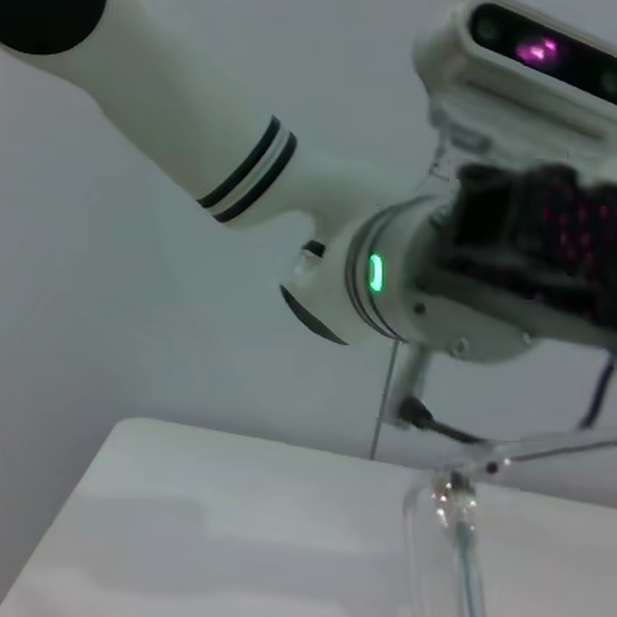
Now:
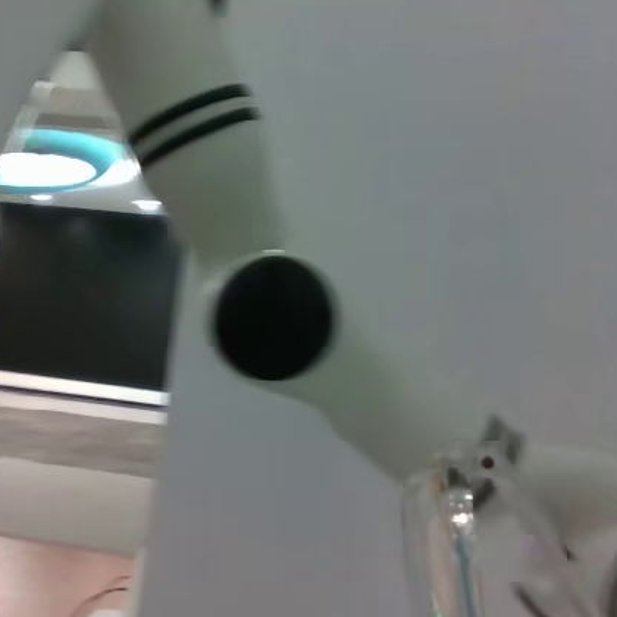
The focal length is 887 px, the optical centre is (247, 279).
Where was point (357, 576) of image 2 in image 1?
[163, 275]
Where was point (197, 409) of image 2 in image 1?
out of view
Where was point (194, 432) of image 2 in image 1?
out of view
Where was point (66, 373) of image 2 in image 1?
out of view
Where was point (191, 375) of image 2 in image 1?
out of view
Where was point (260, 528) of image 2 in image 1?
[67, 230]
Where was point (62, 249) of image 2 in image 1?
out of view
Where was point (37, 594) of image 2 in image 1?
out of view
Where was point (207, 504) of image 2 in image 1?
[11, 206]
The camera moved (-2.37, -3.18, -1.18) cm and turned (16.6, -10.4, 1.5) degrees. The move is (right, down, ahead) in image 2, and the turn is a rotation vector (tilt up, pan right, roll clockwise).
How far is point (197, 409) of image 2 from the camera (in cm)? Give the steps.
Match in image 1: out of view, so can't triangulate
Estimated depth ≈ 78.0 cm
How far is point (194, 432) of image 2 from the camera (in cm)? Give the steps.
Match in image 1: out of view, so can't triangulate
Estimated depth ≈ 78.0 cm
